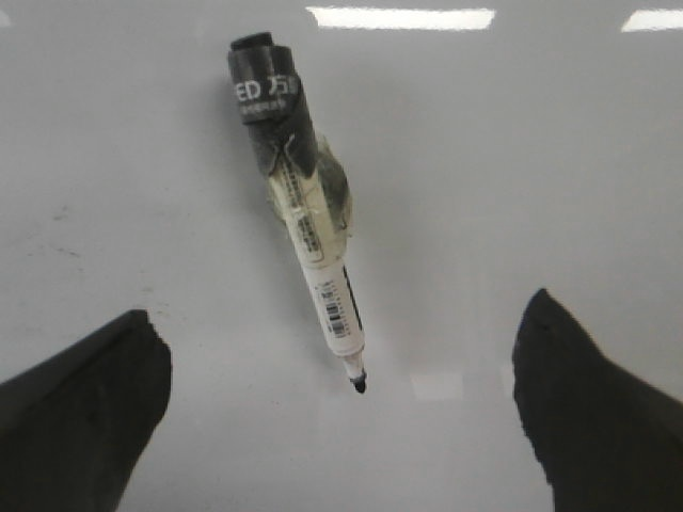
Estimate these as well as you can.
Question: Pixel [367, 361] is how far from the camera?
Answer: 22.3 cm

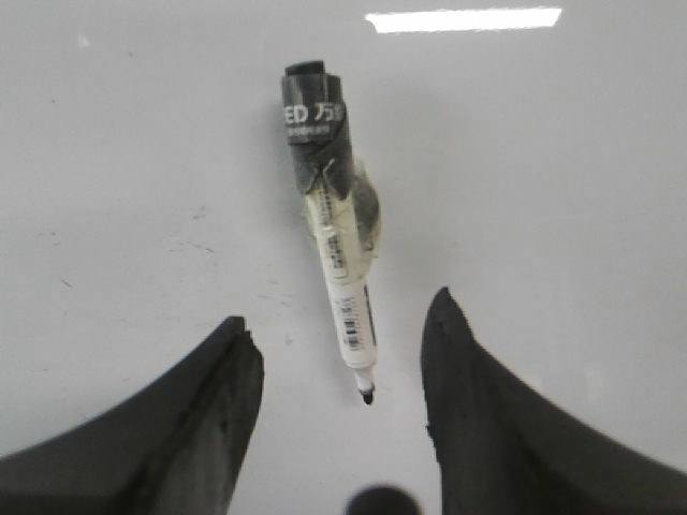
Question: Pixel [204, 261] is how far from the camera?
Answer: 21.0 cm

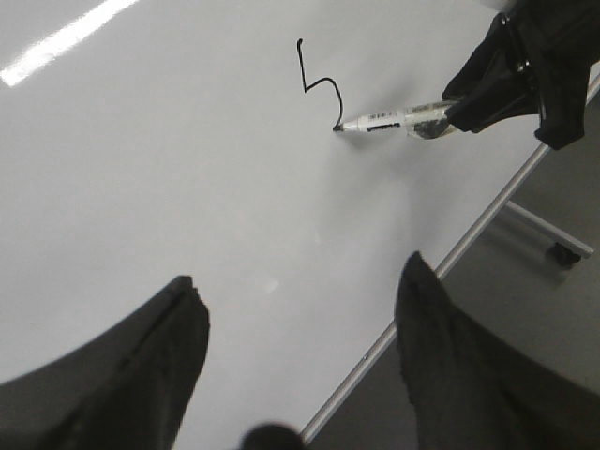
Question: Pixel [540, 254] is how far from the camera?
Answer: 125.2 cm

